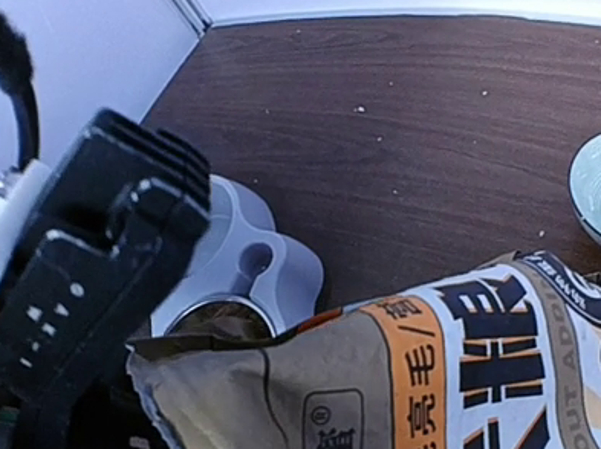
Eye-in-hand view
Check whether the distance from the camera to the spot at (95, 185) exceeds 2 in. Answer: yes
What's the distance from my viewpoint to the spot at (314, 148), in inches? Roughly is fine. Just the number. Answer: 22
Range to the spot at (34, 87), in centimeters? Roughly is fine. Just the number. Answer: 66
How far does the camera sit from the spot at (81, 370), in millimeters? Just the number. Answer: 79
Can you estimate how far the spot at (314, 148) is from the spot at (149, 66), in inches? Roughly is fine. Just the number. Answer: 16
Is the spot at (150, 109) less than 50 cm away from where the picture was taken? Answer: no
